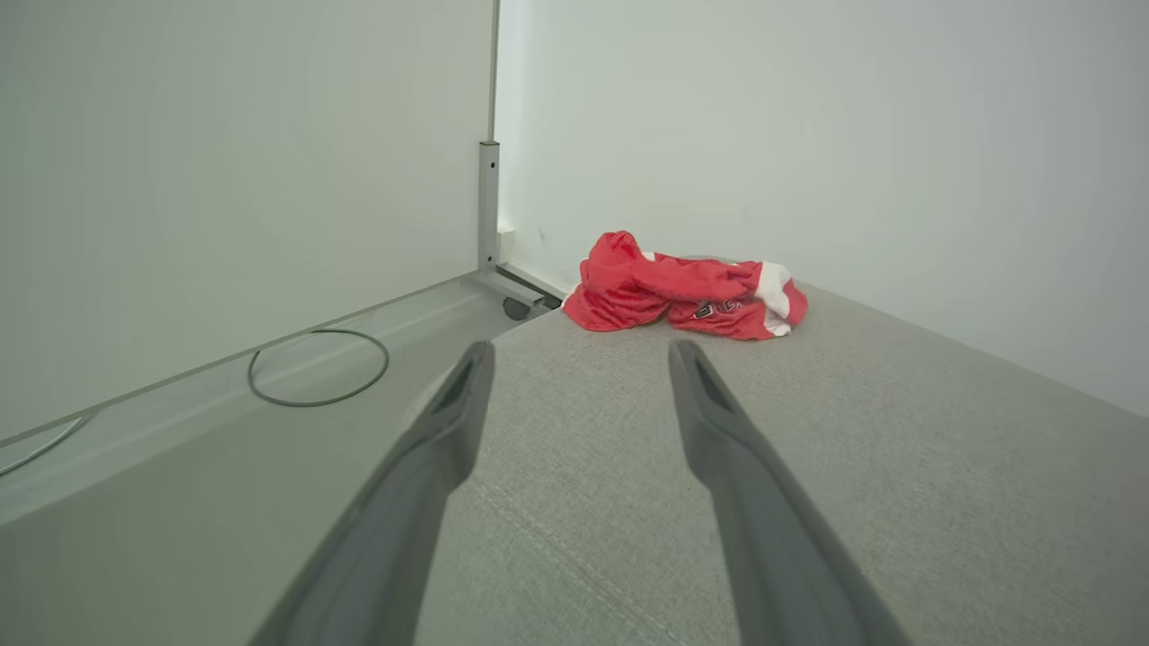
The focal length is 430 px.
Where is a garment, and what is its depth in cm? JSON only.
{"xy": [740, 301], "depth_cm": 39.8}
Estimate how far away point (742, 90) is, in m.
0.662
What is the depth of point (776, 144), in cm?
66.0
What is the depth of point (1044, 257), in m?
0.512
